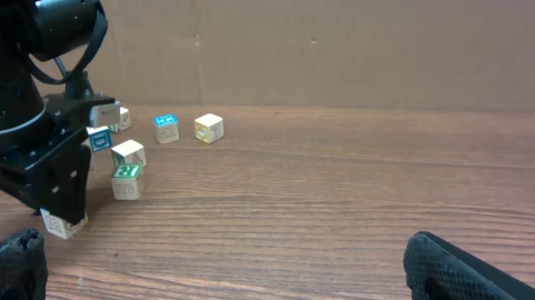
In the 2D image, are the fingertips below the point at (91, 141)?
Yes.
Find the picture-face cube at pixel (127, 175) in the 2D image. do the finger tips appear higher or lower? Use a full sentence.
In the 2D image, the finger tips appear lower than the picture-face cube at pixel (127, 175).
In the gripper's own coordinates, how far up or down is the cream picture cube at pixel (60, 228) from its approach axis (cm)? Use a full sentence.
The TCP, moving up or down in the tool frame to center on the cream picture cube at pixel (60, 228), needs to go 17.8 cm down.
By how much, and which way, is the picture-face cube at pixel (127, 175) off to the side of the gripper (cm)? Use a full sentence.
With respect to the gripper tips, the lateral displacement of the picture-face cube at pixel (127, 175) is 12.1 cm to the left.
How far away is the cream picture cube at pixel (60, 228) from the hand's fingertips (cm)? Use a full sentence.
The separation between the fingertips and the cream picture cube at pixel (60, 228) measures 32.3 cm.
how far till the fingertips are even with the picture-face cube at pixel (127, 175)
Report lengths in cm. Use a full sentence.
Looking down the gripper's axis, the fingertips are behind the picture-face cube at pixel (127, 175) by 26.9 cm.
